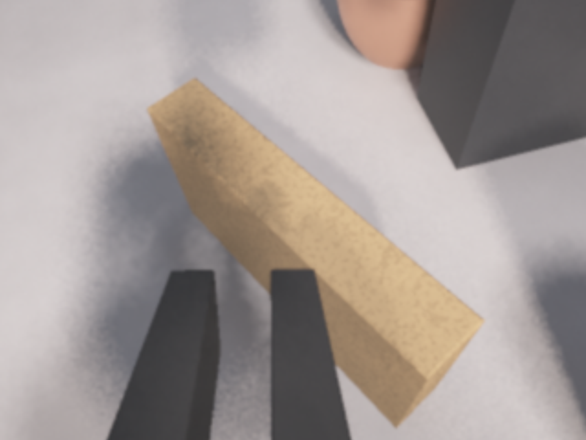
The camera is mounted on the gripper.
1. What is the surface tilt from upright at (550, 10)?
0 deg
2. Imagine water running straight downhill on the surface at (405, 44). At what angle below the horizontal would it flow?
77 deg
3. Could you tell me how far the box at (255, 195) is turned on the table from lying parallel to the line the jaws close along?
50 deg
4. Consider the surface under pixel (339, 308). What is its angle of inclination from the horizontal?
89 deg
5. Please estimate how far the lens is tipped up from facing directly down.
32 deg
